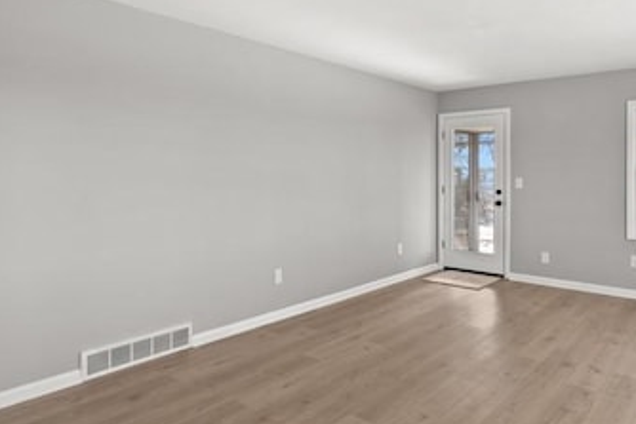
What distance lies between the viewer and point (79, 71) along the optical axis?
9.96 feet

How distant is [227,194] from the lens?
13.1ft

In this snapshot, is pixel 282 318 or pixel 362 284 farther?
pixel 362 284

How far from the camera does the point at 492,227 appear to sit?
6.23m

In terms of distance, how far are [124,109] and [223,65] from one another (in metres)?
0.93

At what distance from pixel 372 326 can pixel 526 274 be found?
2.57 m

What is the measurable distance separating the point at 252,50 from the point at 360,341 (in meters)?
2.49

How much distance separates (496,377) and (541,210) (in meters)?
3.07

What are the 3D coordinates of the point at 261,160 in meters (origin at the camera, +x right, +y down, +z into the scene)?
(-0.48, -0.45, 4.24)

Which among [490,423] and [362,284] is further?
[362,284]

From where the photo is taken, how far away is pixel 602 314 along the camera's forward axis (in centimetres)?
465

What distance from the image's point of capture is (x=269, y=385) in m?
3.17

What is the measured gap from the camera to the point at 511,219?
5995 millimetres

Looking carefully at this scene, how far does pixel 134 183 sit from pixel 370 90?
2.95m

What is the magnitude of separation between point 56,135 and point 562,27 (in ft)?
11.8

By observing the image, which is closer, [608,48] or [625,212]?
[608,48]

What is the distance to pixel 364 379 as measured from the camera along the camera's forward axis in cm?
326

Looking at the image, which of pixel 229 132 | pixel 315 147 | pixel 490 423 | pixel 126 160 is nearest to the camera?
pixel 490 423

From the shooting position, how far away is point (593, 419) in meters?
2.74

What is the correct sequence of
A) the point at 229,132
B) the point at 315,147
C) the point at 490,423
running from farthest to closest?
1. the point at 315,147
2. the point at 229,132
3. the point at 490,423

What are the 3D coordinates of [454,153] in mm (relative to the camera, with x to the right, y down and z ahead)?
(1769, -791, 6501)

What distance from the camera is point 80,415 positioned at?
9.13 feet

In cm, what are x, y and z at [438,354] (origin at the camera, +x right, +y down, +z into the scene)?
(85, 99, 365)
